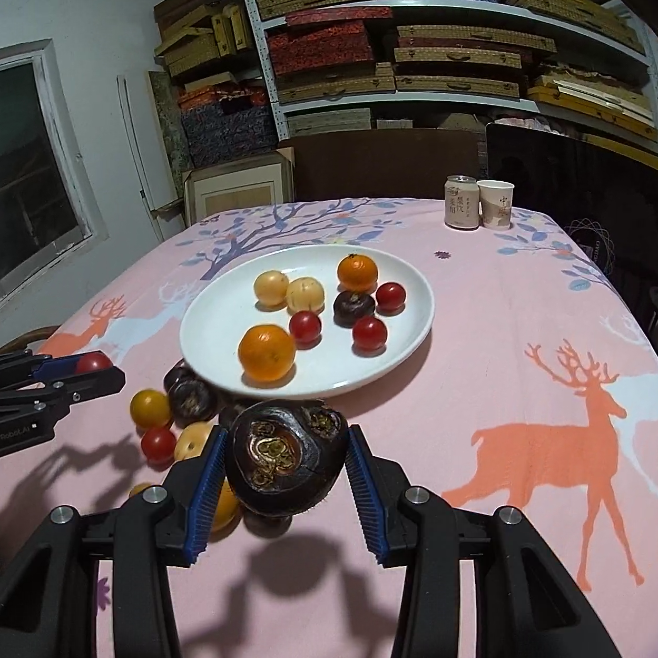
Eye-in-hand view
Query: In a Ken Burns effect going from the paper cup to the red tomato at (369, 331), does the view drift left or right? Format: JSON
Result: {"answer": "left"}
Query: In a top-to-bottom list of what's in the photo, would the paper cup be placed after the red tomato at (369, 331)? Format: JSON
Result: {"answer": "no"}
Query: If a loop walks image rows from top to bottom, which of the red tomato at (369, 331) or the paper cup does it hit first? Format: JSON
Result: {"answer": "the paper cup"}
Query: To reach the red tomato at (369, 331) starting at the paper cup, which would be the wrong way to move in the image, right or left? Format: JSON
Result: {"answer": "right"}
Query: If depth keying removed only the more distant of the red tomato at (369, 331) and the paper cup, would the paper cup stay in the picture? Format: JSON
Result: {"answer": "no"}
